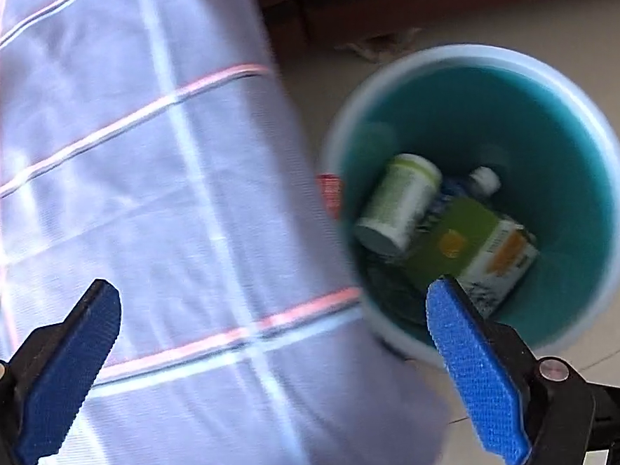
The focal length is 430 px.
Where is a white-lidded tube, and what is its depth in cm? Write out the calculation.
Position in the image: (411, 183)
Edges: (372, 251), (424, 158)
Apparent size = √((424 − 372)² + (251 − 158)²) = 107 px
True size ≈ 10.1 cm
Distance = focal length × true size / apparent size = 430 × 10.1 / 107 = 40.6 cm
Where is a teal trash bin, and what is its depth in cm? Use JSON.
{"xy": [465, 107], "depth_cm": 34.6}
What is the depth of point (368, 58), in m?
0.79
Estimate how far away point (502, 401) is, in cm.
6.5
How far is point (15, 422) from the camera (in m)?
0.06
